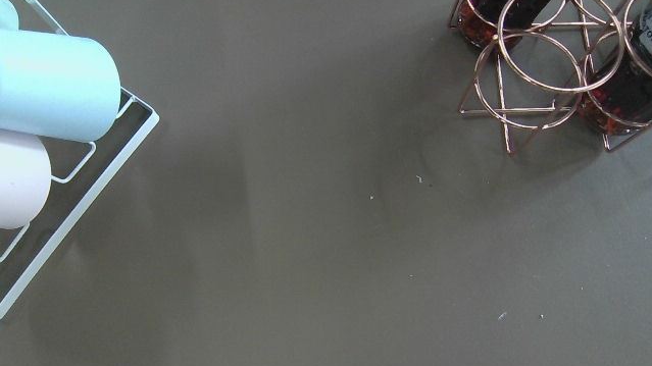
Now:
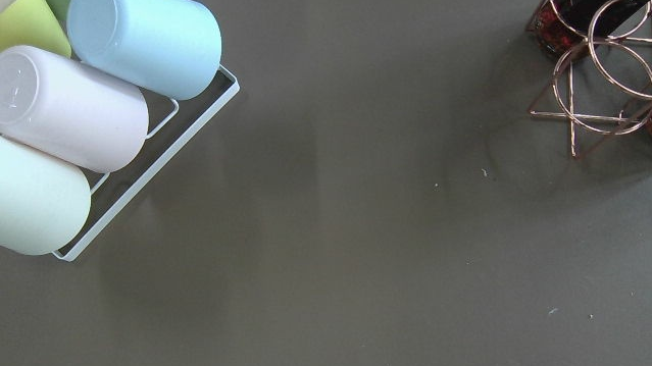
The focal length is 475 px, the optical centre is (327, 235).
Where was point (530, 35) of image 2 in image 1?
[453, 31]
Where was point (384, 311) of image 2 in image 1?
[329, 335]
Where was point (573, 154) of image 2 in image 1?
[508, 150]
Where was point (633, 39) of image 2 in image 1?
[559, 24]
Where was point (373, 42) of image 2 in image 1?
[294, 55]
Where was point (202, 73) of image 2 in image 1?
[102, 113]
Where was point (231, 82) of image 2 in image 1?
[149, 112]
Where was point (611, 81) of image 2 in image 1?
[525, 77]
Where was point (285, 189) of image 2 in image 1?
[216, 218]
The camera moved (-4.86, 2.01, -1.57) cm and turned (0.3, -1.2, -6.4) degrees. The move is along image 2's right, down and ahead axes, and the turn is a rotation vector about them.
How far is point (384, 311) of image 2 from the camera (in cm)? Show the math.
Match in image 1: (329, 335)
Lens distortion: small
With the camera's turn undone = (329, 335) rotated by (-0.3, 1.2, 6.4) degrees = (328, 338)
Disparity in x = 328 - 384 = -56 px
Pixels from centre = 328 - 327 = 1 px
Depth = (focal length * move right - pixels from centre * move ahead) / disparity = (475 * (-4.86) - 1 * (-1.57)) / (-56) = (-2308.5 - (-1.57)) / (-56) = -2306.93 / (-56) = 41.2 cm
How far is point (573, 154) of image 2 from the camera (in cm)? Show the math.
Match in image 1: (508, 150)
Lens distortion: small
With the camera's turn undone = (508, 150) rotated by (-0.3, 1.2, 6.4) degrees = (528, 173)
Disparity in x = 528 - 573 = -45 px
Pixels from centre = 528 - 327 = 201 px
Depth = (focal length * move right - pixels from centre * move ahead) / disparity = (475 * (-4.86) - 201 * (-1.57)) / (-45) = (-2308.5 - (-315.57)) / (-45) = -1992.93 / (-45) = 44.3 cm
